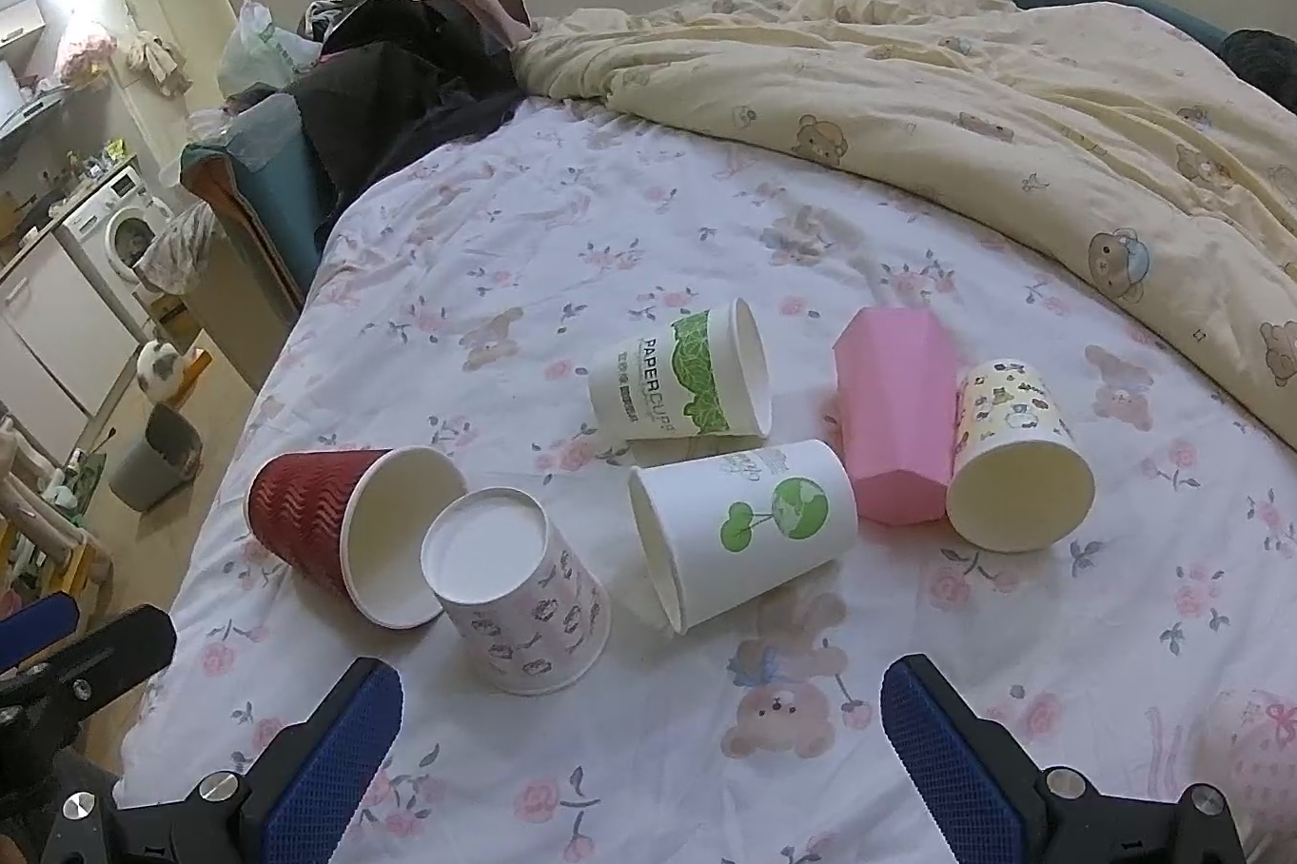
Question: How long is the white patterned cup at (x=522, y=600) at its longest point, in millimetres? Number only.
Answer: 93

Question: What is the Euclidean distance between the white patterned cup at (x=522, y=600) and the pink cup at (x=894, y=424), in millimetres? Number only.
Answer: 172

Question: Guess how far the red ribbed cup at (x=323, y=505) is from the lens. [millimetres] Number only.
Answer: 237

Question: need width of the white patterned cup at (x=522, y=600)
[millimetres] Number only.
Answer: 57

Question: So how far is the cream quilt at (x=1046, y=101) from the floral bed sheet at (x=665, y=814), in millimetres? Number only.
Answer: 709

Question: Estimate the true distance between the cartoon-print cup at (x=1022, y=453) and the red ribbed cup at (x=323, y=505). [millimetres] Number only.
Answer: 301

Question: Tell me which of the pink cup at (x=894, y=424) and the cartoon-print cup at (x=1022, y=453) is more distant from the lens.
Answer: pink cup

